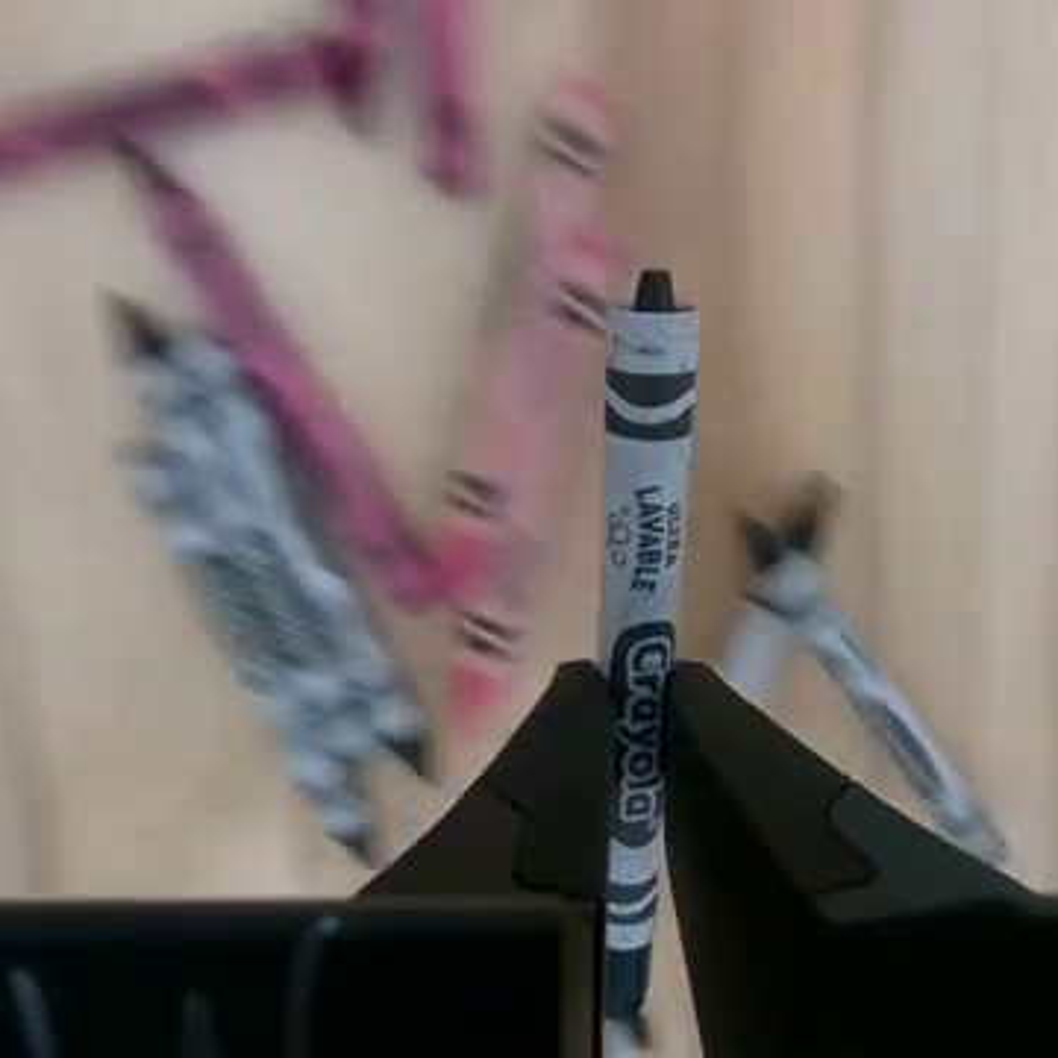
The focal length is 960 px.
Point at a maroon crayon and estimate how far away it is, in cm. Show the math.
Pixel: (318, 430)
Edge pixels: (148, 153), (425, 608)
Apparent size = √((425 − 148)² + (608 − 153)²) = 533 px
True size ≈ 9.1 cm
Distance = focal length × true size ÷ apparent size = 960 × 9.1 ÷ 533 = 16.4 cm
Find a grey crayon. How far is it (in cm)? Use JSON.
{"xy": [653, 327], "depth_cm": 9.1}
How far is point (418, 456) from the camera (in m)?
0.174
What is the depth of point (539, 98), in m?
0.163
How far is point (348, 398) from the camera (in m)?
0.171
